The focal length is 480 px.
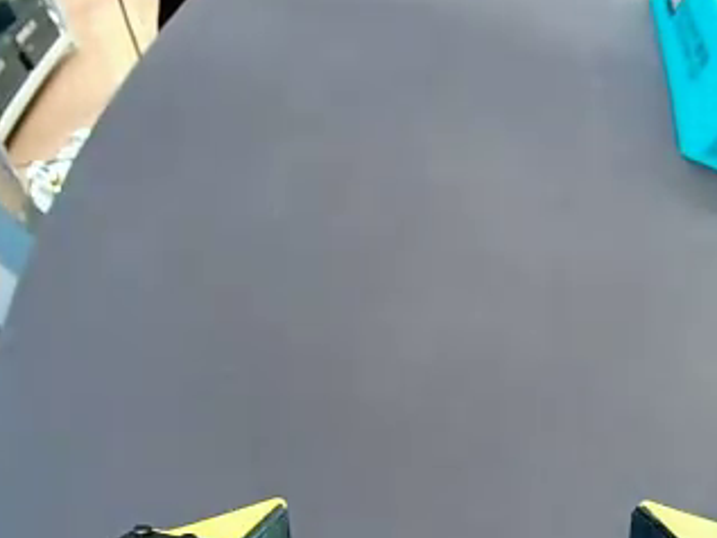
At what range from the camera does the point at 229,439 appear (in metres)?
0.325

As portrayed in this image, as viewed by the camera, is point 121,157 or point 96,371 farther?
point 121,157

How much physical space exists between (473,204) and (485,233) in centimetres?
3.0

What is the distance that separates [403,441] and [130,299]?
256 millimetres

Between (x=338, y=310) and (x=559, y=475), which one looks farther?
(x=338, y=310)

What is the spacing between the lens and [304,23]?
20.43 inches

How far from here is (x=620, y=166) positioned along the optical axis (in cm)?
41.7

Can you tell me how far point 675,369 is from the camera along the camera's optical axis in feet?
1.073

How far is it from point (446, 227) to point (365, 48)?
0.805ft

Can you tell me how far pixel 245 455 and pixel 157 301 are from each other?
147mm

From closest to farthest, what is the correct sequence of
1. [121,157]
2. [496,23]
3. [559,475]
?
1. [559,475]
2. [121,157]
3. [496,23]

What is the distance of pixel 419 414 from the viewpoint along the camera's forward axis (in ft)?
1.072

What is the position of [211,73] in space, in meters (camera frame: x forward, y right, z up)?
(0.488, -0.172, 0.220)

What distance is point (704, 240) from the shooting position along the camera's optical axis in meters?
0.379

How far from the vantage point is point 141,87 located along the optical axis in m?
0.490

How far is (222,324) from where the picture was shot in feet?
1.191

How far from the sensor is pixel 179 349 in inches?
14.04

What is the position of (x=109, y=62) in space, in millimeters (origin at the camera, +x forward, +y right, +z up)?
(1686, -1087, 887)

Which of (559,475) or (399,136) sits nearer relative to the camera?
(559,475)

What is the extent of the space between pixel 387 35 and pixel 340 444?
1.421 ft

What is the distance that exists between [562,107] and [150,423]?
1.590 ft

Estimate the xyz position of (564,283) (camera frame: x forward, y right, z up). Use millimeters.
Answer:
(364, 167, -10)

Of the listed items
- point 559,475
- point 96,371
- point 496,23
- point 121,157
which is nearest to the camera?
point 559,475
